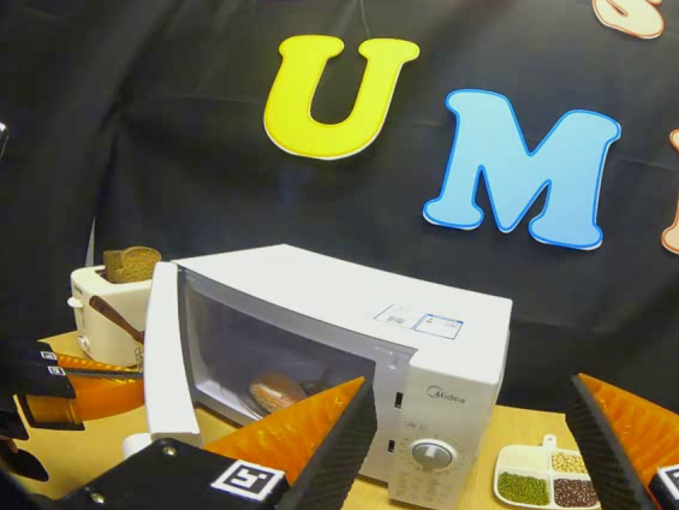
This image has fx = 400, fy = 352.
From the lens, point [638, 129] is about 52.3 centimetres away.
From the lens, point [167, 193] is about 92.8 centimetres away.
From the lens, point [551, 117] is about 59.6 centimetres away.
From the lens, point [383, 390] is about 32.7 centimetres away.
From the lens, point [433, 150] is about 69.7 centimetres away.
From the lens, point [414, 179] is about 71.7 centimetres away.
